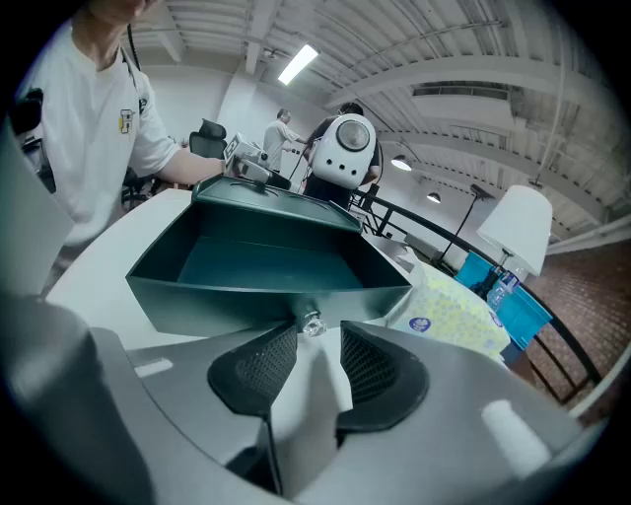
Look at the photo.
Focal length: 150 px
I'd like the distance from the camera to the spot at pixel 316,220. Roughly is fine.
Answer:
0.18 meters
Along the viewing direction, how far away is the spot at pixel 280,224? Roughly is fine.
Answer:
0.18 meters
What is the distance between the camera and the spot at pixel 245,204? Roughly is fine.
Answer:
0.14 meters
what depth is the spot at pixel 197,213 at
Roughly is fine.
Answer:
0.13 meters
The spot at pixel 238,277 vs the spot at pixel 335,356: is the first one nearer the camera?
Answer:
no
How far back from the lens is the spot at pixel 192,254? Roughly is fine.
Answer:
0.12 meters
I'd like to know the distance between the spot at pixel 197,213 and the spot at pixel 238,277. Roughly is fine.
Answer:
0.08 meters
